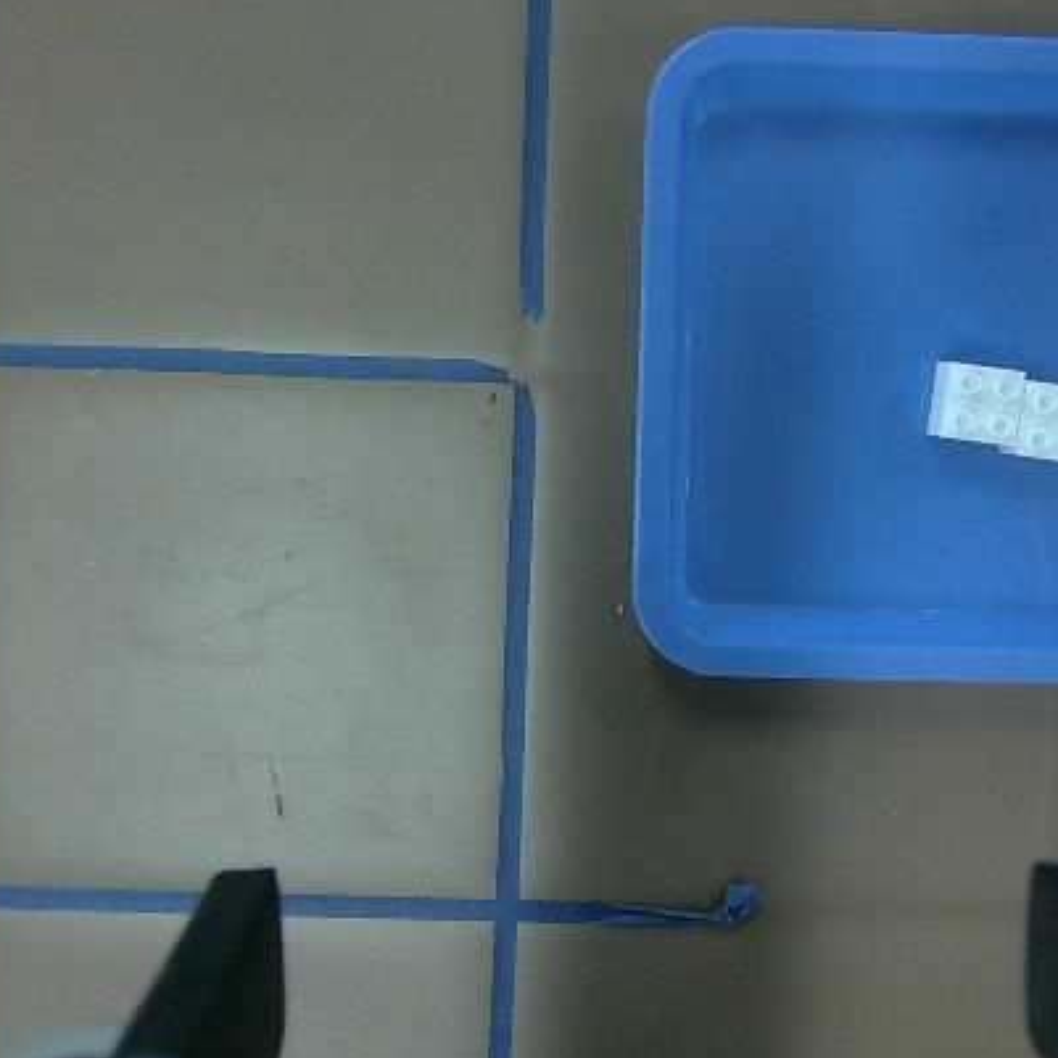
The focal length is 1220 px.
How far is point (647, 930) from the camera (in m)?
0.551
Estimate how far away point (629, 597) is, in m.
0.541
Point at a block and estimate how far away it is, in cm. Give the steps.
Pixel: (977, 397)
Edges: (932, 396), (1020, 410)
Apparent size = sqrt((1020 - 932)^2 + (410 - 396)^2) = 89 px
Real size: about 3.7 cm
Distance from the camera = focal length * real size / apparent size = 1220 * 3.7 / 89 = 50.7 cm
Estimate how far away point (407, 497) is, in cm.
53.7
